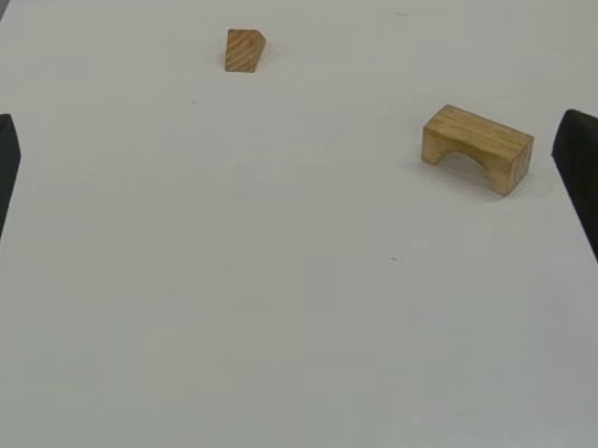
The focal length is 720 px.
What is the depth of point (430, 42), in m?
0.58
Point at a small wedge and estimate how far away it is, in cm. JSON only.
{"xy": [243, 49], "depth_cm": 57.3}
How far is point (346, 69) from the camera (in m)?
0.56
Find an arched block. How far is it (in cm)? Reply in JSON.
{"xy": [478, 148], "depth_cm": 43.3}
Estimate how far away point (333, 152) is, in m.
0.49
